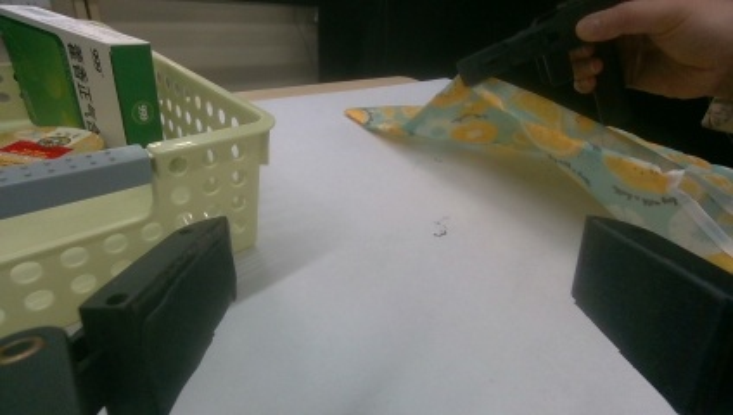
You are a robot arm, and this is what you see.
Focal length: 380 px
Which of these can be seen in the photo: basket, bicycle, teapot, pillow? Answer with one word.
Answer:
Basket
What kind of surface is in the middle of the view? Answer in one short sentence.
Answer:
It is a flat white surface with a few small dark marks.
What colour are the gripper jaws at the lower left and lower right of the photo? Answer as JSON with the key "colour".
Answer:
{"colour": "black"}
Distance of the bag near <535, 121> relative to the point at <505, 109>? Roughly is fine.
Answer:
It's about 0.03 m.
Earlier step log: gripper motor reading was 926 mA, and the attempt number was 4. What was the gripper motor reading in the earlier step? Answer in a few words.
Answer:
It was 926 mA
